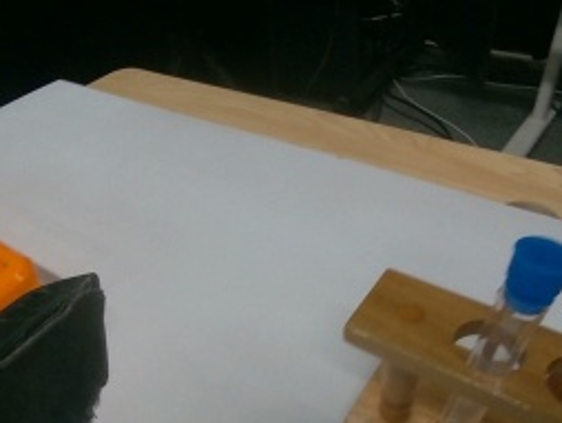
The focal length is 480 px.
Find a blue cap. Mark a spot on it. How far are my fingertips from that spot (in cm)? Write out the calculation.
Where the fingertips would meet: at (327, 293), depth: about 11.2 cm
Blue cap: at (543, 264), depth: about 13.0 cm
Ahead = object depth - fingertip depth = 13.0 - 11.2 = 1.8 cm
Right of the fingertips: about 6.0 cm
Down from the fingertips: about -0.7 cm
Total distance = sqrt(ahead^2 + right^2 + down^2) = sqrt(1.8^2 + 6.0^2 + (-0.7)^2) = 6.3 cm
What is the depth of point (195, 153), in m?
0.434
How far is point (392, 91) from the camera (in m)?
1.862
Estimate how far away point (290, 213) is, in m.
0.358
